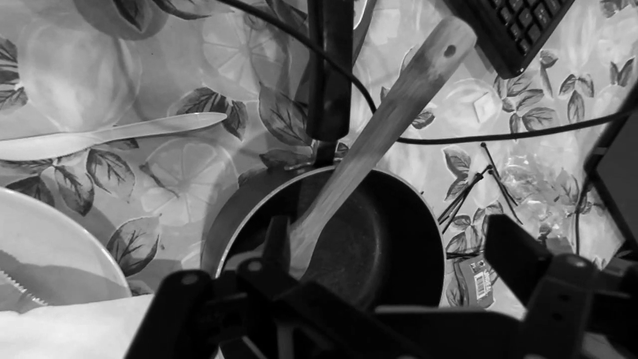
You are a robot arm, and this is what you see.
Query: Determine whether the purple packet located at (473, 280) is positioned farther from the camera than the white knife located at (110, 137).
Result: Yes
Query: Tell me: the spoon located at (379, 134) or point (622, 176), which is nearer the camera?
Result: the spoon located at (379, 134)
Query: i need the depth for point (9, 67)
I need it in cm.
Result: The depth is 22.9 cm.
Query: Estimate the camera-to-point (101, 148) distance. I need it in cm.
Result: Its depth is about 25.9 cm.
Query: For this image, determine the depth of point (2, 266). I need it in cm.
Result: I'd estimate 23.8 cm.
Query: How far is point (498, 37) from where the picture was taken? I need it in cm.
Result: Somewhere near 34.4 cm.
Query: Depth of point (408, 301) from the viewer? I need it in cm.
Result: Roughly 33.2 cm from the viewpoint.
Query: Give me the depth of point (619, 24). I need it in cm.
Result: Roughly 46.7 cm from the viewpoint.
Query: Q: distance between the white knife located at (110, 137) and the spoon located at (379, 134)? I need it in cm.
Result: Best guess: 18.7 cm.
